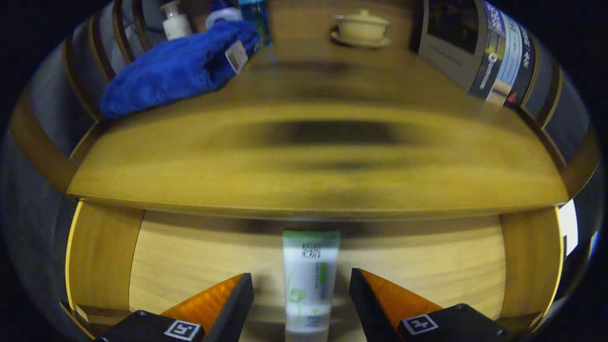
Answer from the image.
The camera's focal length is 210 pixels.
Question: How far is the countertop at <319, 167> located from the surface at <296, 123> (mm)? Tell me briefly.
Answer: My estimate is 44 mm.

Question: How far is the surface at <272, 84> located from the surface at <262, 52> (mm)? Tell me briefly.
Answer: My estimate is 143 mm.

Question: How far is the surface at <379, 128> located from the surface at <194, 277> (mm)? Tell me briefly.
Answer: My estimate is 220 mm.

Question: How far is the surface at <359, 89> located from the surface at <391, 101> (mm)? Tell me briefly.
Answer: My estimate is 30 mm.

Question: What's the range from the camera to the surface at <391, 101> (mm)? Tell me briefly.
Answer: It's roughly 150 mm from the lens.

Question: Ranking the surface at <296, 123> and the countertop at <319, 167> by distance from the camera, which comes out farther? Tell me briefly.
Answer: The farther one is the surface at <296, 123>.

